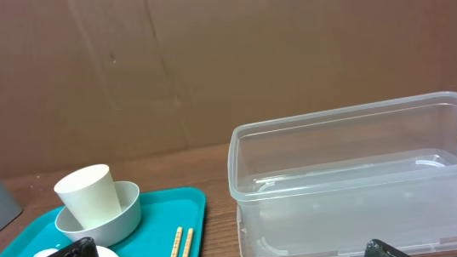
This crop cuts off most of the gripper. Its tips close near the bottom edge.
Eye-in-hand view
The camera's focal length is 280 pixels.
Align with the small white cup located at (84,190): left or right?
Left

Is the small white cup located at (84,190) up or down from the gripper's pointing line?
Down

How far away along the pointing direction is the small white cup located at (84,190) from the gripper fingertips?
0.240 meters

